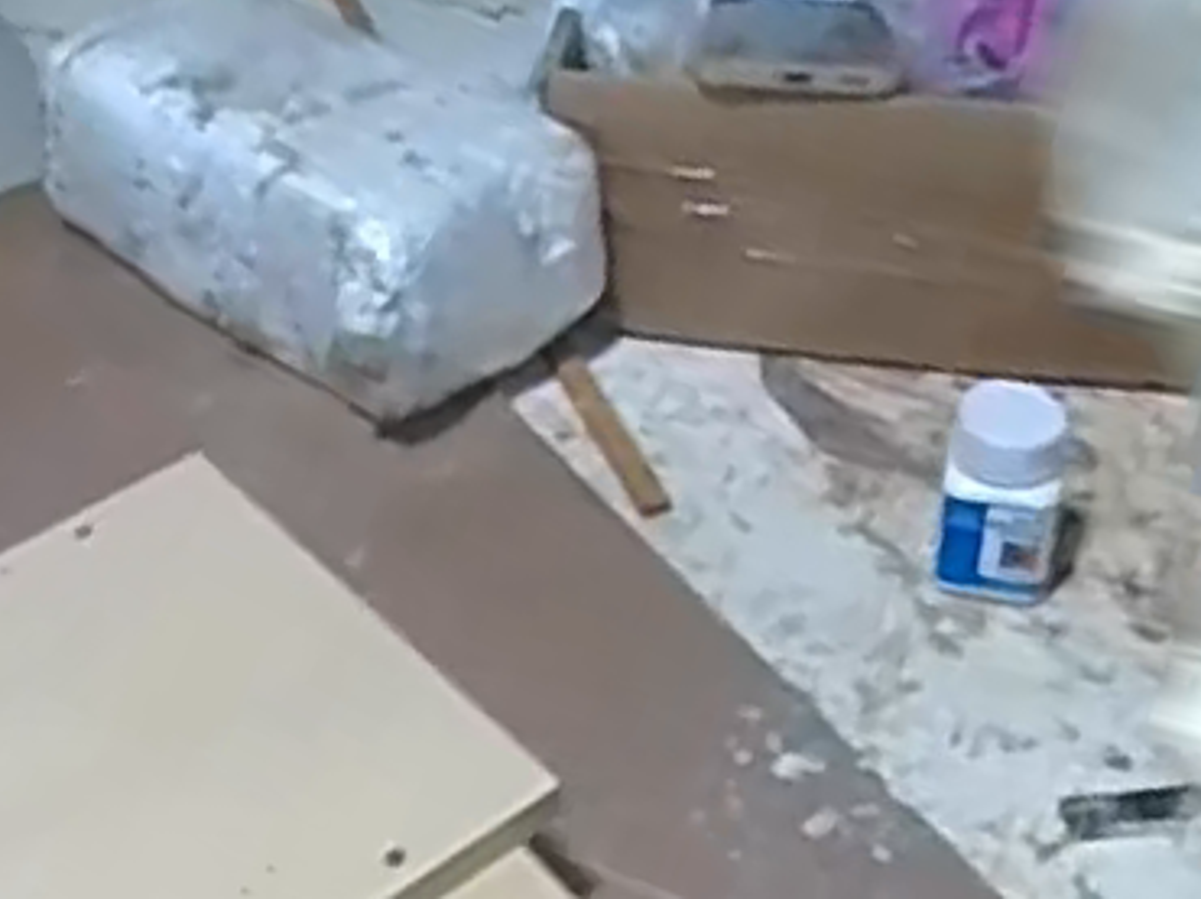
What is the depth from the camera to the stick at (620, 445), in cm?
77.1
